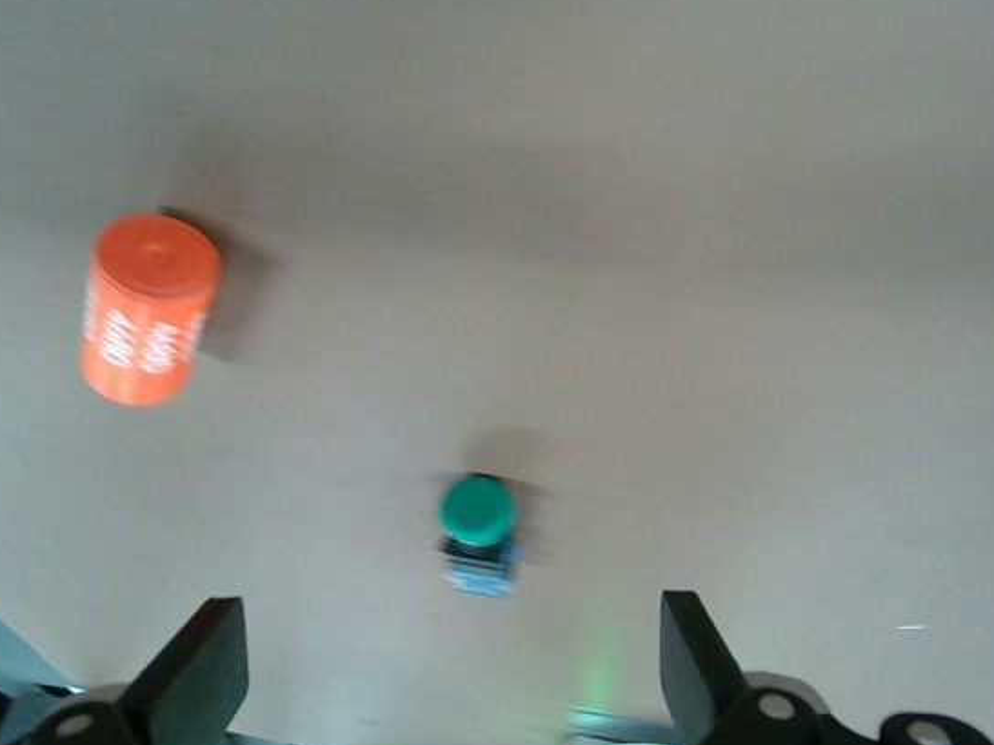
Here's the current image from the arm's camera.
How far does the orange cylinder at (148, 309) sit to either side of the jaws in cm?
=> left: 12.9 centimetres
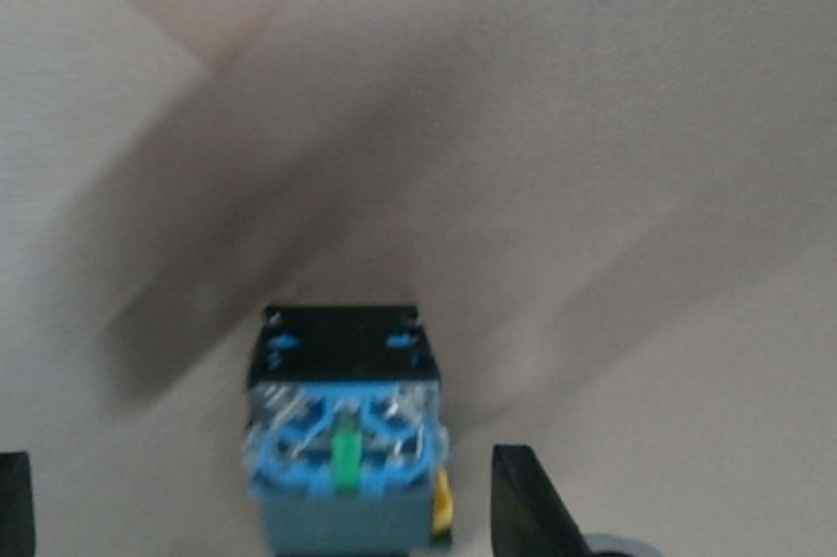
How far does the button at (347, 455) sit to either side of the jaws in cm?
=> right: 1.6 centimetres
